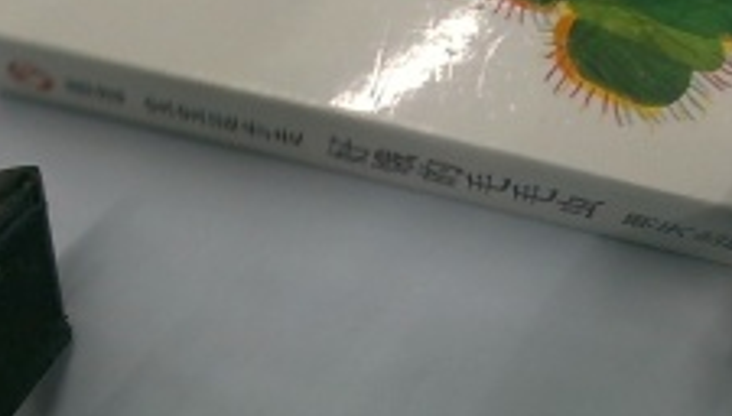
The distance between the lens and the spot at pixel [681, 193] is 9 centimetres.
Between the spot at pixel [27, 209] and the spot at pixel [274, 206], the distance is 4 centimetres.
The vector from the spot at pixel [681, 225] to the spot at pixel [108, 297] has a length of 8 centimetres.
